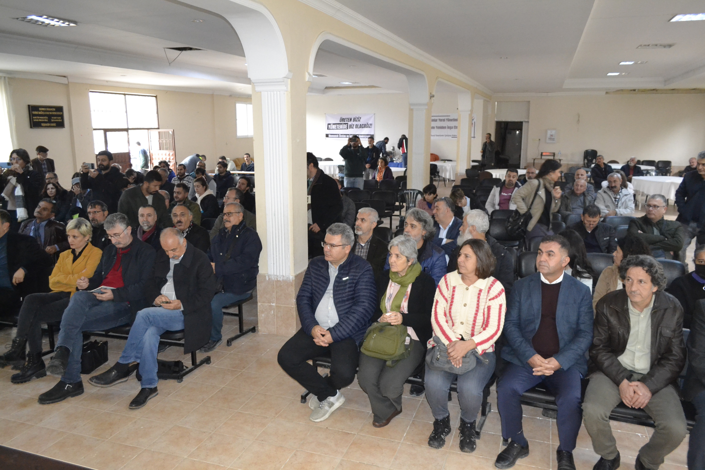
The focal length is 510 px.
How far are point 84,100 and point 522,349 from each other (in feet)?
43.4

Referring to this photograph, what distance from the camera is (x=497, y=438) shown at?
3.04 metres

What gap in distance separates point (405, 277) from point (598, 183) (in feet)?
26.9

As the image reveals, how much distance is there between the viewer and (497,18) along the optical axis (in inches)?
217

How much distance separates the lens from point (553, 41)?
22.8 ft

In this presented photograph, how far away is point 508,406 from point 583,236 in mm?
2371

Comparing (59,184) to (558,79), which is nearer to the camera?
(59,184)

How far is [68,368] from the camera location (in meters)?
3.50

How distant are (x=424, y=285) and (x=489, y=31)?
4.34m

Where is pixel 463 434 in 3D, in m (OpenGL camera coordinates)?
(0.64, -1.15, -2.93)

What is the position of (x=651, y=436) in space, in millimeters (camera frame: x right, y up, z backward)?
(1651, -1114, -2801)

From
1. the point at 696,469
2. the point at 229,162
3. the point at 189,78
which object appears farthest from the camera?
the point at 229,162

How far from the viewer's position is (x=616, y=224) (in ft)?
17.1

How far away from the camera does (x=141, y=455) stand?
2.85 meters

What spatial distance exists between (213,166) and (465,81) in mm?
9200

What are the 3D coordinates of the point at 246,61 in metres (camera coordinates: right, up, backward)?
(-0.89, 1.45, -4.25)

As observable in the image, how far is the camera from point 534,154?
1769cm

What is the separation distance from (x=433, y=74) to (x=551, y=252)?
6742mm

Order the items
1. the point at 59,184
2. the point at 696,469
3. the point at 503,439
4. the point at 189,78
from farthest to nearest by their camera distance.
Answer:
the point at 189,78, the point at 59,184, the point at 503,439, the point at 696,469

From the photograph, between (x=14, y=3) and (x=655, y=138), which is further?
(x=655, y=138)

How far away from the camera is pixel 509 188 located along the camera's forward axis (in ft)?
20.9

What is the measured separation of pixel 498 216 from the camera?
230 inches

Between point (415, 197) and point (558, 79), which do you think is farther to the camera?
point (558, 79)
